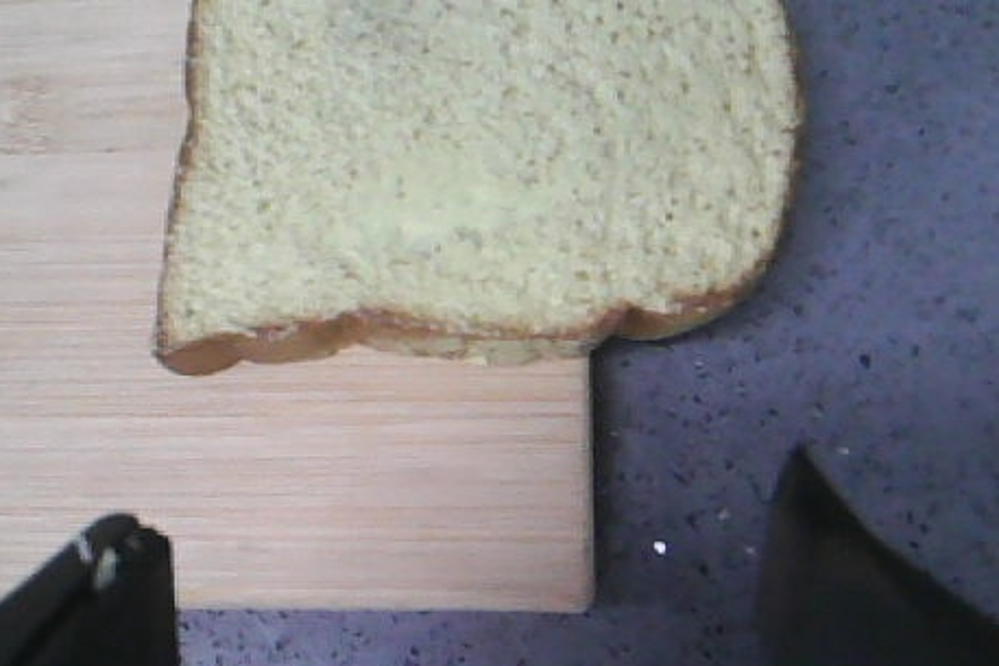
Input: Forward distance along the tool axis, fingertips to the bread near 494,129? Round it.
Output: 14 cm.
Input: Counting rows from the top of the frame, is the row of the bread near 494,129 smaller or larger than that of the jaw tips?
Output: Smaller.
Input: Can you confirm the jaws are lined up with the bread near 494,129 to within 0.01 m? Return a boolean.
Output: False
